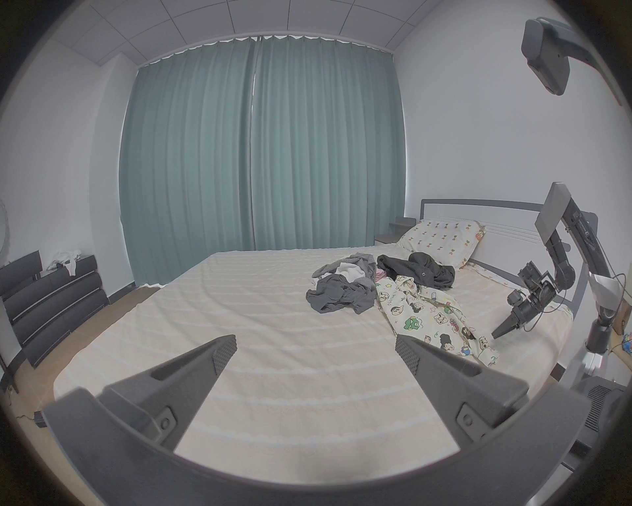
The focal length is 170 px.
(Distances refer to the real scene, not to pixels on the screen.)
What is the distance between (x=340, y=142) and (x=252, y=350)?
180.4 centimetres

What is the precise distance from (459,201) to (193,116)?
2541mm

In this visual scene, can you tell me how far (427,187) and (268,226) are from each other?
1.594 meters

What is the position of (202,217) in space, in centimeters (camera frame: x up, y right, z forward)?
(34.4, -110.7, 146.4)

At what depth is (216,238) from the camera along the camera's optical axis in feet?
5.028

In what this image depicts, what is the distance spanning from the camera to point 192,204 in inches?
55.94

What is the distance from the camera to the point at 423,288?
22.86 inches

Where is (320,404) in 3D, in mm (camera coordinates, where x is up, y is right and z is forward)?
(-284, 10, 255)

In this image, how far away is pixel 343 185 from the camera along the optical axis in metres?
1.623

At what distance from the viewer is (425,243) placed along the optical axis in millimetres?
1169

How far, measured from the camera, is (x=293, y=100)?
133.1 centimetres

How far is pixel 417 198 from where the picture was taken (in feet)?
5.152

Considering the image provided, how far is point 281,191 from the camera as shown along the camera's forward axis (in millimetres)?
1540

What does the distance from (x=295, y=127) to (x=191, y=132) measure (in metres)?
1.055

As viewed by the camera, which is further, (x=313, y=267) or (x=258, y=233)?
(x=258, y=233)

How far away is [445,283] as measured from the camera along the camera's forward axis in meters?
0.623

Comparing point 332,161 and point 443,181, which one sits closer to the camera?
point 443,181

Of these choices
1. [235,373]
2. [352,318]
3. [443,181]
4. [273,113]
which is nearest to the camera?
[235,373]

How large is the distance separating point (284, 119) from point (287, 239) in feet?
3.875

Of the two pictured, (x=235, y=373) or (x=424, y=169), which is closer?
(x=235, y=373)

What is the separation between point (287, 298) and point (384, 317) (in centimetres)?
36.5

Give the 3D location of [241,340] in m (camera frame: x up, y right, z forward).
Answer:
(-0.244, -0.206, 0.418)

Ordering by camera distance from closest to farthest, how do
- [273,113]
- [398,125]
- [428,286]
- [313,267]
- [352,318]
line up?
1. [352,318]
2. [428,286]
3. [313,267]
4. [273,113]
5. [398,125]
